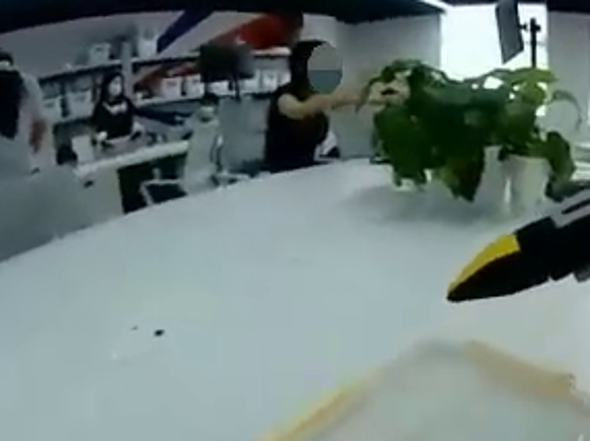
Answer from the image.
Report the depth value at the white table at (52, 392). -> It's roughly 0.320 meters from the lens.
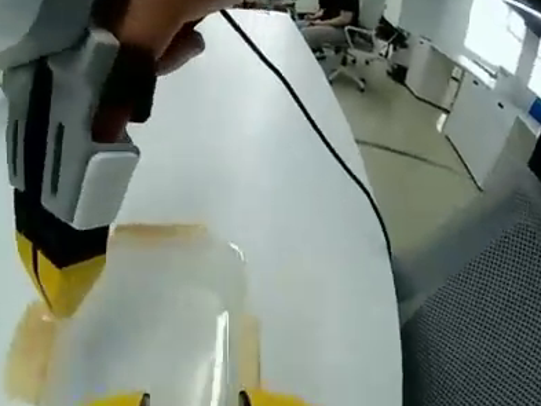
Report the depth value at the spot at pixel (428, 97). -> It's roughly 3.237 meters from the lens.
